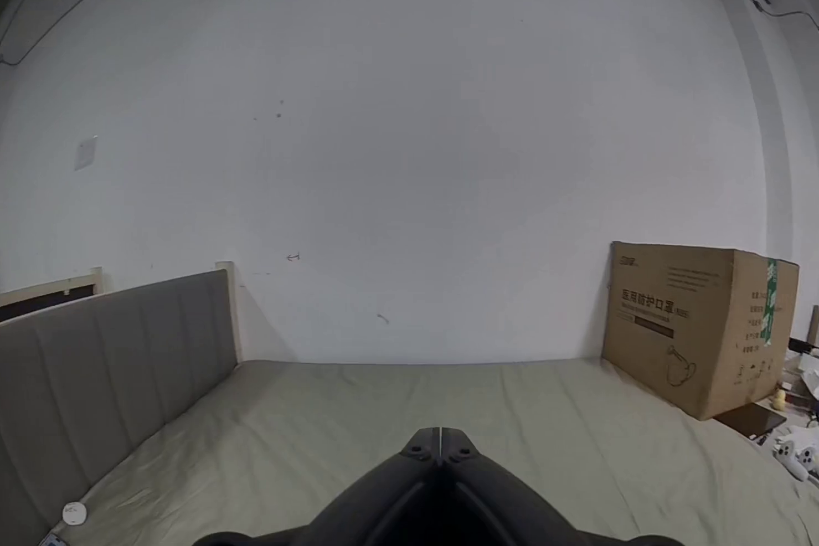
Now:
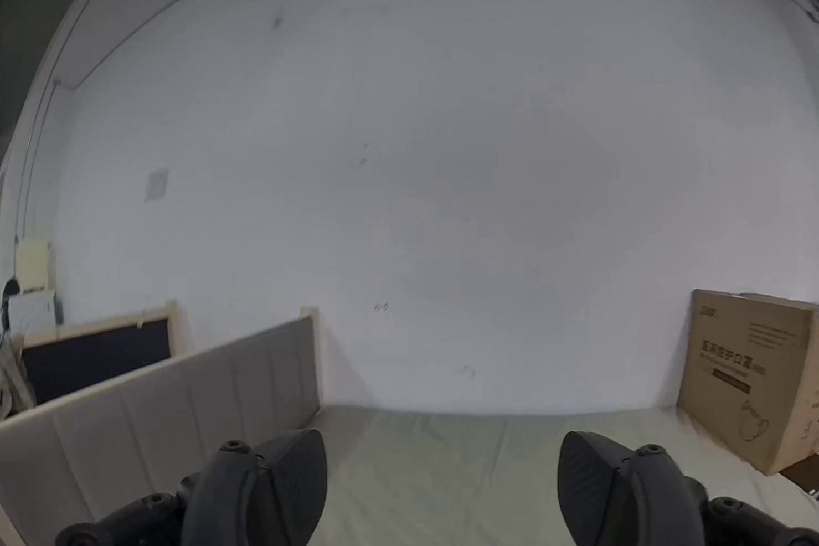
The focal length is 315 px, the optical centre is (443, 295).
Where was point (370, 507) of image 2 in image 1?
[274, 448]
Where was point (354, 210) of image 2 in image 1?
[269, 162]
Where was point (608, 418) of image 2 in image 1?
[528, 366]
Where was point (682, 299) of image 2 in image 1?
[601, 252]
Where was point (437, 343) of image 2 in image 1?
[349, 291]
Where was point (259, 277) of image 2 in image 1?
[178, 234]
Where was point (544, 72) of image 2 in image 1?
[465, 31]
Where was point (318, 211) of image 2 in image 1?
[236, 164]
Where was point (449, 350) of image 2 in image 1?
[362, 298]
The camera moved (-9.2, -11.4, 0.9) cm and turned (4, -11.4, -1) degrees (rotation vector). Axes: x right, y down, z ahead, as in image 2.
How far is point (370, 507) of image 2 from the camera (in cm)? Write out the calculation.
Match in image 1: (274, 448)
Lens distortion: too large to triangulate
Depth by eye ~ 61.2 cm
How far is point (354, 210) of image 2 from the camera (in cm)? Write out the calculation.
Match in image 1: (269, 162)
Lens distortion: too large to triangulate
Depth by eye ~ 113.3 cm
